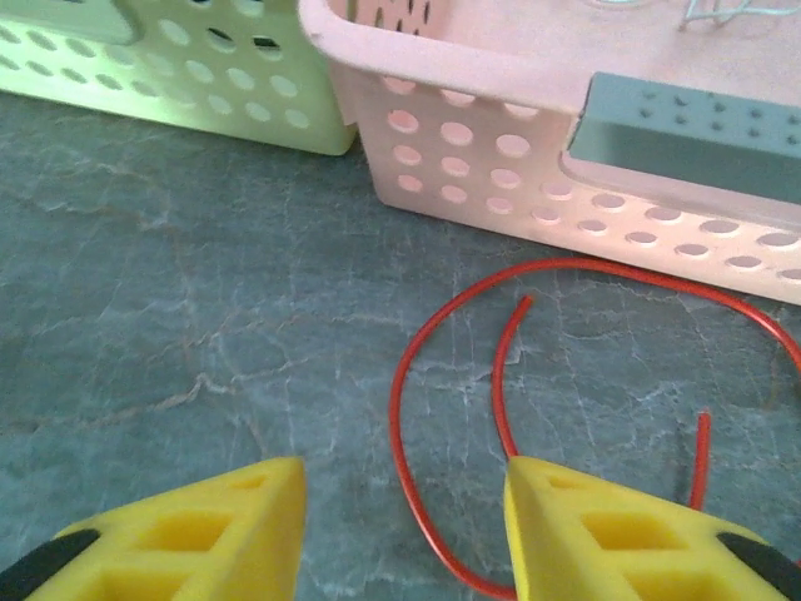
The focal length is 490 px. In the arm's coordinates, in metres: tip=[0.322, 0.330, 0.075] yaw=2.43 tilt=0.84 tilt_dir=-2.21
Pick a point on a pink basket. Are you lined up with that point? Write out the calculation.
Pink basket: pixel (468, 90)
Spot straight below the gripper: (420, 486)
Error right in the image ~ 0.014 m
Error up in the image ~ 0.071 m
Image right, in the arm's axes = (cos(yaw), sin(yaw)) = (cos(2.43), sin(2.43)) = (-0.757, 0.653)
Image up, in the arm's axes = (-sin(yaw), cos(yaw)) = (-0.653, -0.757)
Move = error right * image right + error up * image up = 0.014 * (-0.757, 0.653) + 0.071 * (-0.653, -0.757) = (-0.057, -0.045) m
Goal = tip + move = (0.322, 0.330) + (-0.057, -0.045) = (0.265, 0.285) m
Length of the move = sqrt((-0.057)**2 + (-0.045)**2) = 0.073 m
Lined up (within 0.02 m)? 0.073 >= 0.02, so no
